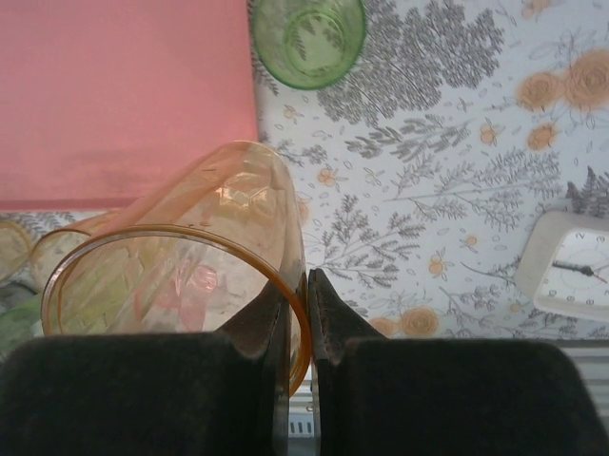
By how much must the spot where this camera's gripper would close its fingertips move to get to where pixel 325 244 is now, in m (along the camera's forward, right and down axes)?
(0.223, 0.021, -0.001)

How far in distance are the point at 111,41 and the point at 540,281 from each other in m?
0.427

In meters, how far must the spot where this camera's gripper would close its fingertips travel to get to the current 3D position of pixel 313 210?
0.215

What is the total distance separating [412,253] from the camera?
36.8cm

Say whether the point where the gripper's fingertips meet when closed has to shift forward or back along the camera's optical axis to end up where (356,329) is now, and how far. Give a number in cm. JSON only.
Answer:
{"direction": "back", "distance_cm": 6.6}

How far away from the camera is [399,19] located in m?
0.301

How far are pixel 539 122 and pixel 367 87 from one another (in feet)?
0.492

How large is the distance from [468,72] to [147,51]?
27.5 cm

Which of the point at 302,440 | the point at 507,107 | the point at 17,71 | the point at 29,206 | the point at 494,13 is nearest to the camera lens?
the point at 494,13

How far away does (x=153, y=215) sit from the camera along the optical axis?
0.382 ft

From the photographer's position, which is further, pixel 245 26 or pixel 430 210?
pixel 430 210

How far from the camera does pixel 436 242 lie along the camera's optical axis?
362 millimetres

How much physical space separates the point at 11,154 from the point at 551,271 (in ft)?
1.709

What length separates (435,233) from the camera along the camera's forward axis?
0.359 m

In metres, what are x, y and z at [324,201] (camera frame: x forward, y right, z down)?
(0.357, 0.018, -0.024)

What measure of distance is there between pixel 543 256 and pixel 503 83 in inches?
6.02

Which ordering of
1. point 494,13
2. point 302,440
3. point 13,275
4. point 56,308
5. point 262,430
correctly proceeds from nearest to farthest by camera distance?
point 262,430 → point 56,308 → point 494,13 → point 13,275 → point 302,440

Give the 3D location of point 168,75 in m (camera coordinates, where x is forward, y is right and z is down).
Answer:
(0.327, -0.121, -0.133)

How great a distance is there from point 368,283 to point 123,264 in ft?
0.902

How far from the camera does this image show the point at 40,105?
345 millimetres

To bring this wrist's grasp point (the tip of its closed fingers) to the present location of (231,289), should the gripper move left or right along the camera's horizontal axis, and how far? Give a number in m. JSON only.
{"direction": "left", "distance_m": 0.033}

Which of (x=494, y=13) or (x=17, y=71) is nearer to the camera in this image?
(x=494, y=13)

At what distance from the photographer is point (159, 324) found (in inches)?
6.16

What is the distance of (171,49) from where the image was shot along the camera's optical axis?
0.320 m

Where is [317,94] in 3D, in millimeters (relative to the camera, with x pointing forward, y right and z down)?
(325, 9, -115)

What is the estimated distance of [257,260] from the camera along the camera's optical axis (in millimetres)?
109

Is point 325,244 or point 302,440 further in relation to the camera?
point 302,440
